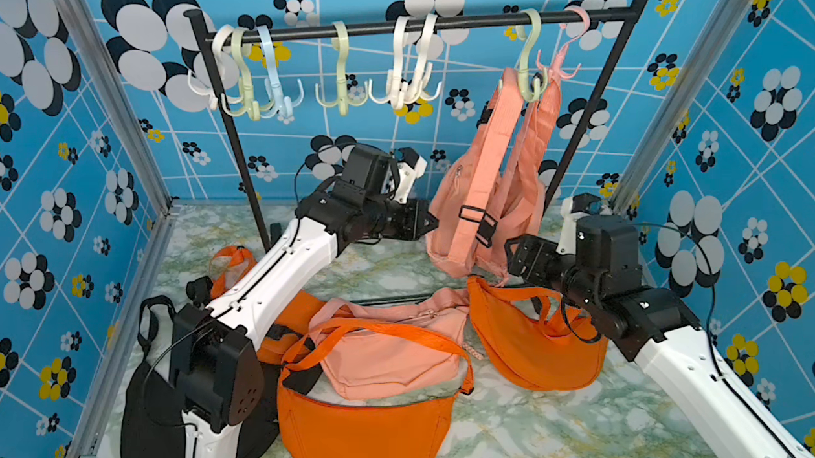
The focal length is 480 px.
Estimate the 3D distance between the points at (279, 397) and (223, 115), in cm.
49.7
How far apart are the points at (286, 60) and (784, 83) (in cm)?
88.5
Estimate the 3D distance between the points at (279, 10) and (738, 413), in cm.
91.0
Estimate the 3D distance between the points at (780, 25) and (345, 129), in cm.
80.6
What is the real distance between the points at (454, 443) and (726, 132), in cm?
78.0
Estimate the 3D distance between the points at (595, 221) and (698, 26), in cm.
61.7
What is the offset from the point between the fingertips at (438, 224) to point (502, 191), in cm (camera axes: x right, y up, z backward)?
12.7, 6.3, -5.6
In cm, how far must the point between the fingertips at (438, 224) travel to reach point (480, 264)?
23.5
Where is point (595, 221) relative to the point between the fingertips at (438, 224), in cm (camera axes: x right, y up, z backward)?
15.9, -0.6, 23.0
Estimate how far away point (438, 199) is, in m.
0.97
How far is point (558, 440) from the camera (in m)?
0.85
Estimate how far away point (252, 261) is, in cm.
107.8
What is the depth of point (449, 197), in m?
0.98
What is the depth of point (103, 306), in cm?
105.2
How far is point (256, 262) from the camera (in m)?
1.07
